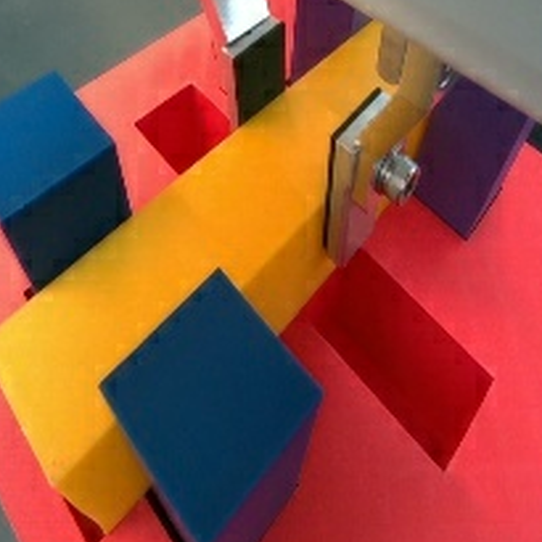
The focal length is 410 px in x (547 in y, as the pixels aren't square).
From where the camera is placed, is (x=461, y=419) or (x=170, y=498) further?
(x=461, y=419)

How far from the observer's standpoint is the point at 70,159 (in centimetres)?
10.4

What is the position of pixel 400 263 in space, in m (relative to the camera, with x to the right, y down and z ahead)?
(0.051, -0.002, 0.160)

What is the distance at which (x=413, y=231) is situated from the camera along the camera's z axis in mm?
167

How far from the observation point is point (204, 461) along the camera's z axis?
0.072 m

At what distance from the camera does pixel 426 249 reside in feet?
0.537

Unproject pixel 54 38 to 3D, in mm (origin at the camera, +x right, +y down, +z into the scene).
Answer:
(-157, -127, 301)

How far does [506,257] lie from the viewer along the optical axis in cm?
16.3

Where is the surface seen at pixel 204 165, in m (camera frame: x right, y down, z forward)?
(-0.020, -0.025, 0.128)

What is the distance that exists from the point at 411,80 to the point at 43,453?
103 millimetres

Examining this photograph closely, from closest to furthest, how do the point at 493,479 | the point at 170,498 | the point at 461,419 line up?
1. the point at 170,498
2. the point at 493,479
3. the point at 461,419

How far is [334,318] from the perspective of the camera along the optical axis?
0.195m

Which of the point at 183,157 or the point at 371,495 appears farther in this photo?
the point at 183,157

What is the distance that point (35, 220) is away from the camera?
0.101 metres

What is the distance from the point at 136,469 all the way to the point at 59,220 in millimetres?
52

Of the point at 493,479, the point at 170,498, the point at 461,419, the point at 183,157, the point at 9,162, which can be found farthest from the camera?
the point at 183,157

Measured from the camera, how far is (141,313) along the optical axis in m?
0.103

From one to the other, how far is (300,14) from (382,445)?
13.6 centimetres

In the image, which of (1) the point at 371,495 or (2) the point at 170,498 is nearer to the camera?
(2) the point at 170,498

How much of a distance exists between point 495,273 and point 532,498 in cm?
6.4

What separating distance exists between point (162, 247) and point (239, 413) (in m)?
0.050

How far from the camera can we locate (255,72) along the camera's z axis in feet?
0.438

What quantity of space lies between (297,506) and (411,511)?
0.034 meters
